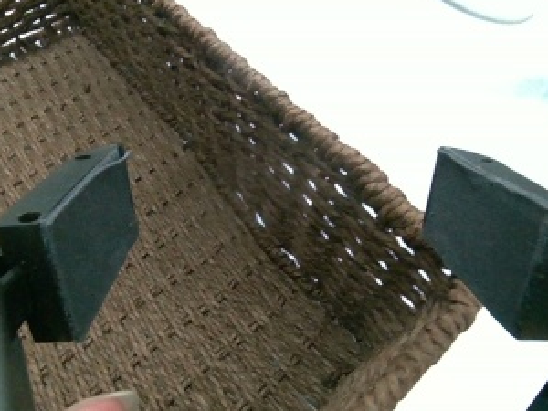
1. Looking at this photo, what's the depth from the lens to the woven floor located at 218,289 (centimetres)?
23.3 cm
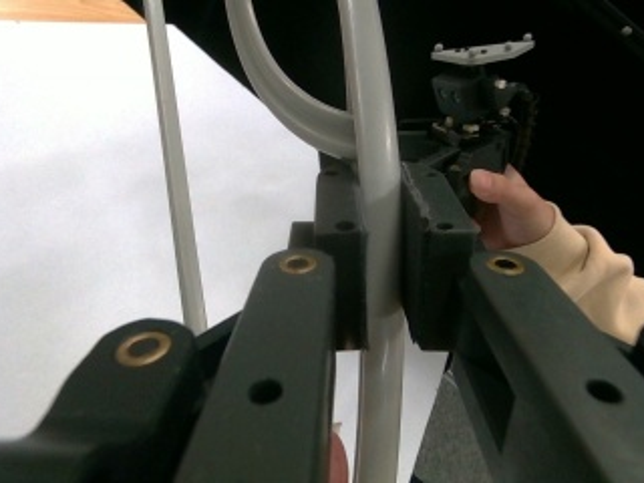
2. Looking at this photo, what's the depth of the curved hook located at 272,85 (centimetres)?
13.1 cm
